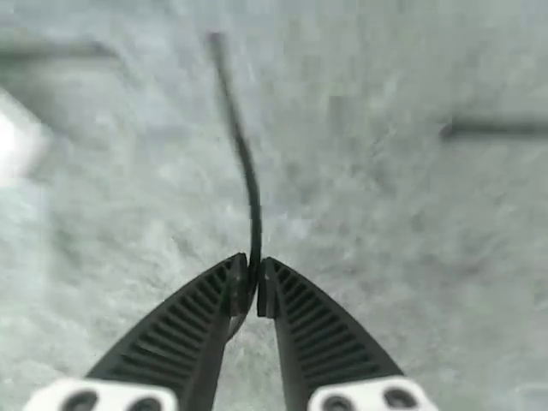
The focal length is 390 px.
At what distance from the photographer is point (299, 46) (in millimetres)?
142

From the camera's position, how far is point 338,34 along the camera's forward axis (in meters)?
0.140

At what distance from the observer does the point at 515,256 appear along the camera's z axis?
6.29 inches

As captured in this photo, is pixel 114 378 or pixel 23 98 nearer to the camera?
pixel 114 378

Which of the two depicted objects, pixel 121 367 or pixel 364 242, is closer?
pixel 121 367

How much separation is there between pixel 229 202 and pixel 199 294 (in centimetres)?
5.8

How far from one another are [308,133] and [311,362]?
0.090 metres

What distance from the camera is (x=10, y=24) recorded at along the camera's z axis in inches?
5.65

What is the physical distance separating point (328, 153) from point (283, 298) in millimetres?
65

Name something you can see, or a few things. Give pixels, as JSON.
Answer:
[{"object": "thin black cord", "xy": [249, 189]}]

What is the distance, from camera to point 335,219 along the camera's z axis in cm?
15.8

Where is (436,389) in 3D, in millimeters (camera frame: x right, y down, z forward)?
(69, 82, 174)

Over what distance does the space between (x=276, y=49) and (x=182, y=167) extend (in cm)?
5.8

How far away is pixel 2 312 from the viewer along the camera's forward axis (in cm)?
17.3

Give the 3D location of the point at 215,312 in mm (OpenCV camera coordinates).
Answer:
(-18, 28, 101)

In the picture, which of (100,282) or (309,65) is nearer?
(309,65)

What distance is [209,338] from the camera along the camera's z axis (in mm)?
92

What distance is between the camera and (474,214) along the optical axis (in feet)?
0.512
